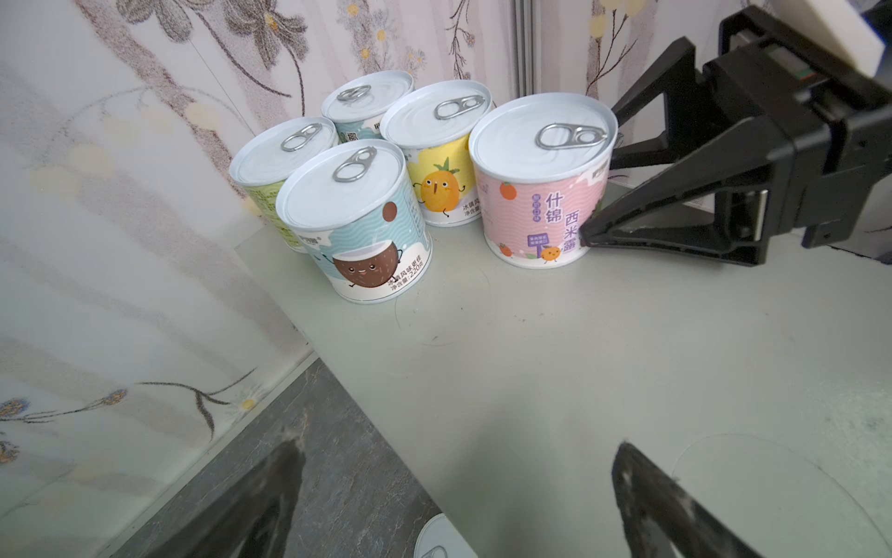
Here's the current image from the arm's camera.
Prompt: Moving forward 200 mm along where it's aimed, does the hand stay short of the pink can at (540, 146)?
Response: Nope

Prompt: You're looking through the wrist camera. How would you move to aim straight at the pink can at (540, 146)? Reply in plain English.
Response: The horizontal and vertical correction to target the pink can at (540, 146) is 44 mm right and 72 mm up.

